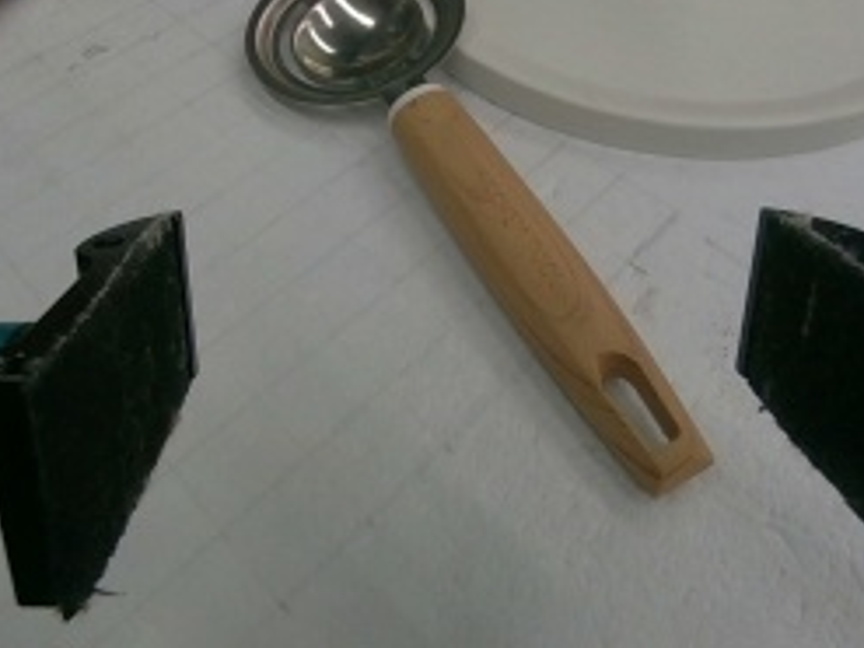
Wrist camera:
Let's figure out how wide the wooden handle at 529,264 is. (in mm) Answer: 23mm
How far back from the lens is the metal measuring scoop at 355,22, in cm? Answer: 25.2cm
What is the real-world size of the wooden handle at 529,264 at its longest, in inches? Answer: 4.7in
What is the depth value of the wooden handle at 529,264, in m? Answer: 0.183m
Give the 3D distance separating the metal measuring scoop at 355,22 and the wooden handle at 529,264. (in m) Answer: 0.112m
